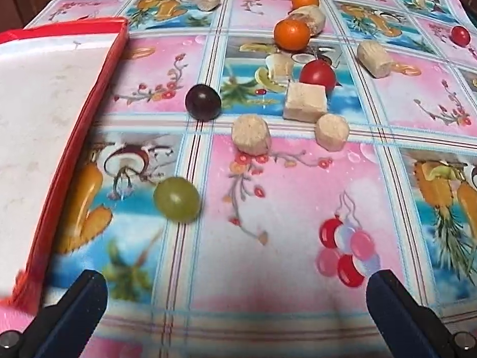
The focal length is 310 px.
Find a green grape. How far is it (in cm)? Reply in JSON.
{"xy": [177, 199], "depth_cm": 16.8}
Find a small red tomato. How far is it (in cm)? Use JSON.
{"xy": [318, 73], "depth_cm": 23.0}
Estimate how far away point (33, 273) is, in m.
0.133
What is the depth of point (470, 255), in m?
0.163
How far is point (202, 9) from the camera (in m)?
0.346
